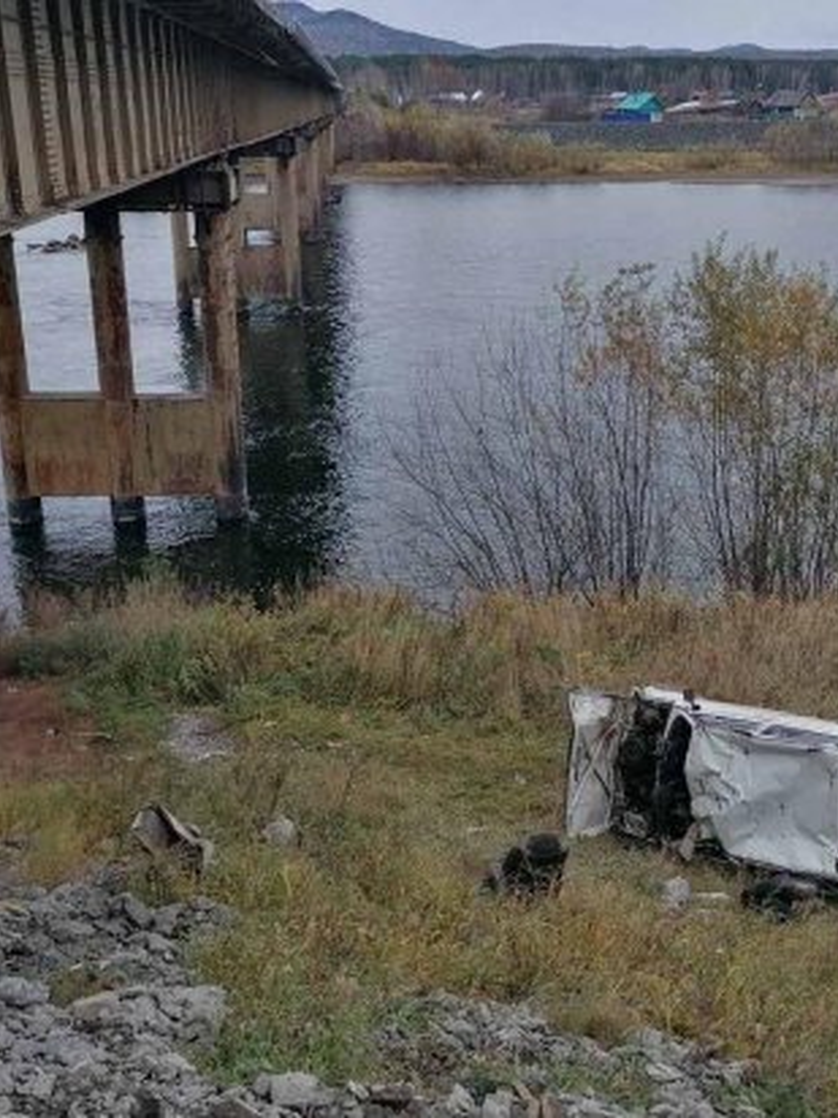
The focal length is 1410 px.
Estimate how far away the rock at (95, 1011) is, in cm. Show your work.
Edges: (70, 1017), (123, 1002)
True span ≈ 22.0 cm
Apparent span = √((123 − 70)² + (1017 − 1002)²) = 55 px
Distance = focal length × true span / apparent span = 1410 × 22.0 / 55 = 564.0 cm
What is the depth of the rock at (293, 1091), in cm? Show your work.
Edges: (264, 1091), (331, 1091)
True span ≈ 24.4 cm
Apparent span = 331 − 264 = 67 px
Distance = focal length × true span / apparent span = 1410 × 24.4 / 67 = 513.5 cm
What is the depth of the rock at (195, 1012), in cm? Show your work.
Edges: (157, 1006), (227, 1006)
True span ≈ 28.9 cm
Apparent span = 227 − 157 = 70 px
Distance = focal length × true span / apparent span = 1410 × 28.9 / 70 = 582.1 cm
